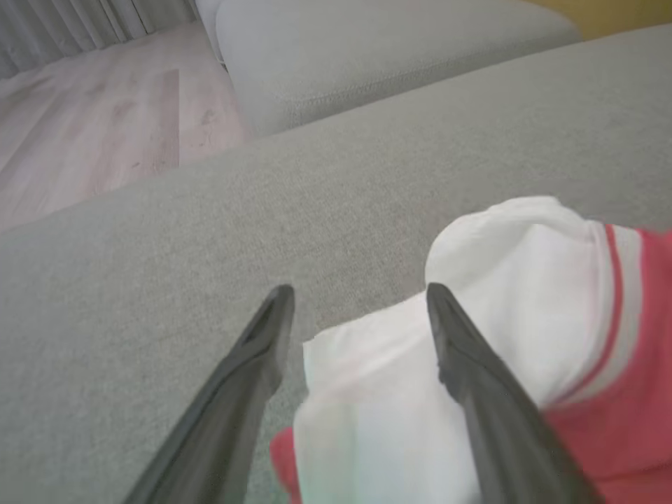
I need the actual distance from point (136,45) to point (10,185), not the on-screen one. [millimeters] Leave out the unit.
1875
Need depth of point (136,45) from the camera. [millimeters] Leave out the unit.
2603
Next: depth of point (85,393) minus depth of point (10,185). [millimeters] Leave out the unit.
-1114
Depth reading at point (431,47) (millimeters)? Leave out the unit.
494
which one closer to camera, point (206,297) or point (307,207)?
point (206,297)
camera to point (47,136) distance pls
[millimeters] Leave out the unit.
1553
